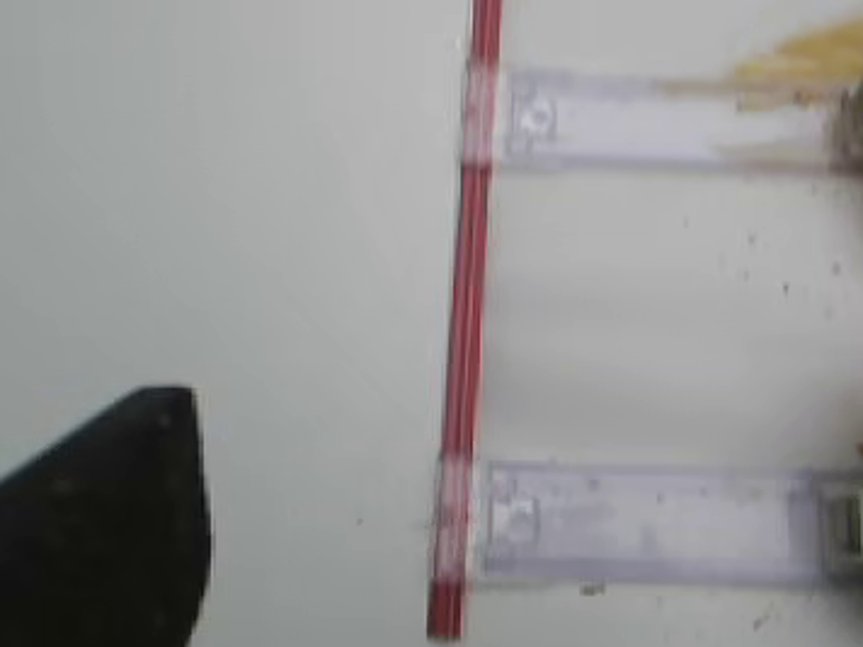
* **hand lateral shift for the red strip:** left: 37mm
* **depth at the red strip:** 385mm
